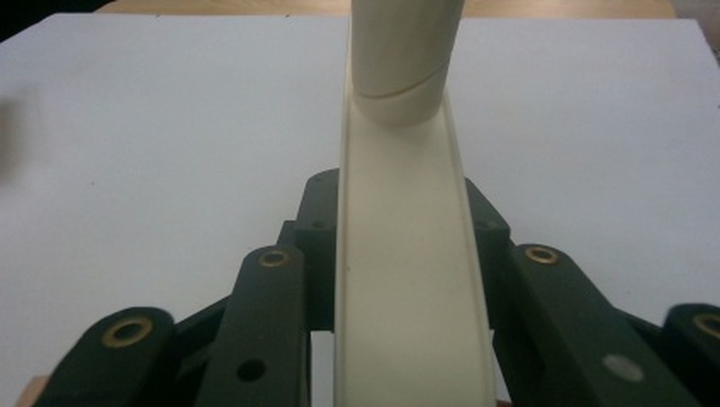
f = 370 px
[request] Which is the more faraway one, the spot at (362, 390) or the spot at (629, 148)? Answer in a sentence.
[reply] The spot at (629, 148) sits farther back.
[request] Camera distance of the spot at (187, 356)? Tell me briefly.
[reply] Roughly 6.5 centimetres.
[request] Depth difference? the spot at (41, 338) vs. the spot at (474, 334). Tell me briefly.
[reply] About 13.3 centimetres.
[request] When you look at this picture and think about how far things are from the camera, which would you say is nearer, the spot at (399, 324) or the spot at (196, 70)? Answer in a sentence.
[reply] The spot at (399, 324) is in front.
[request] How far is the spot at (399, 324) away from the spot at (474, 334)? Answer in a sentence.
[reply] They're about 1.4 centimetres apart.
